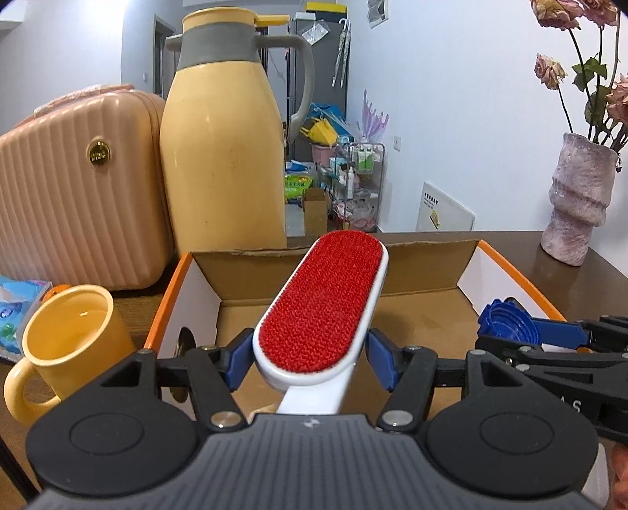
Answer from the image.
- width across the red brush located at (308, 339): 5 cm
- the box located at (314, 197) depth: 208 cm
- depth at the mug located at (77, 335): 20 cm
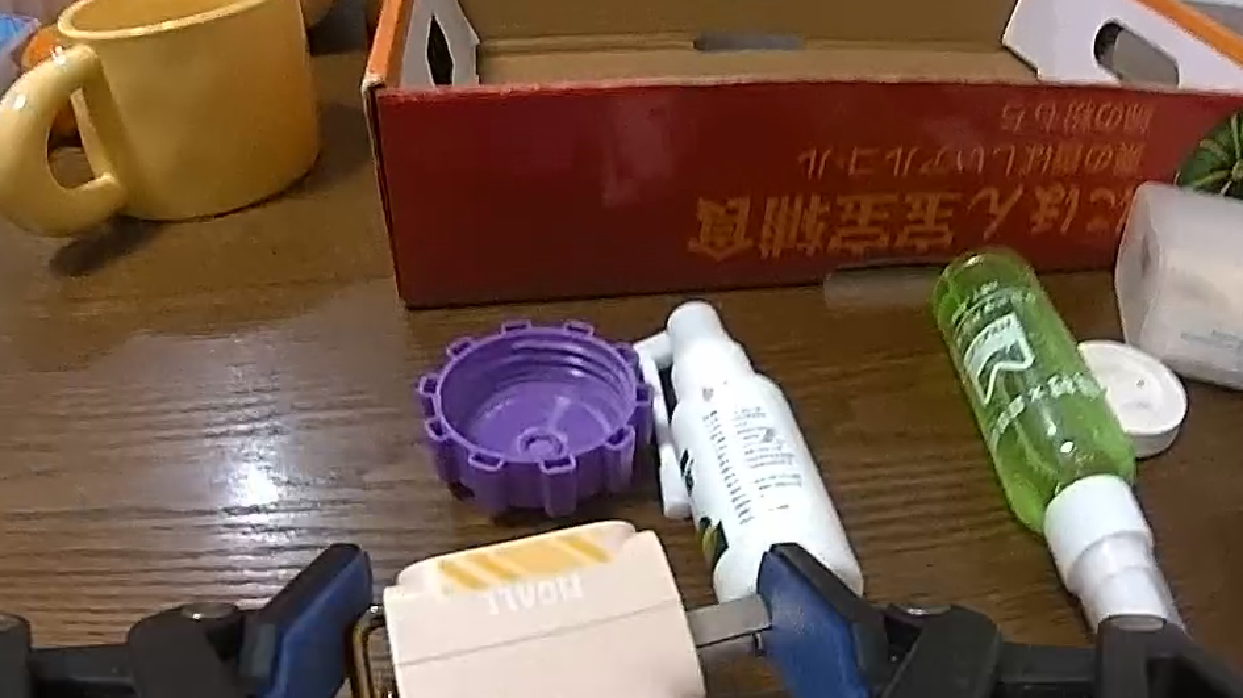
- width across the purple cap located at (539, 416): 5 cm
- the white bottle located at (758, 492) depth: 19 cm
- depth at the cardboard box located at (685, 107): 26 cm
